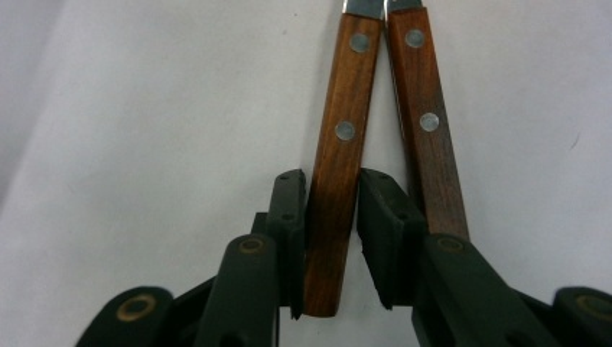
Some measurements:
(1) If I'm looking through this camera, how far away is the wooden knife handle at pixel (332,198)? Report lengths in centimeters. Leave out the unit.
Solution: 9
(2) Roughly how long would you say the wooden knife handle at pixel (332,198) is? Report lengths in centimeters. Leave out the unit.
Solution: 9
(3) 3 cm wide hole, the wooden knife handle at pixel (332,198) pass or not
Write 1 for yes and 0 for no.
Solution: 1
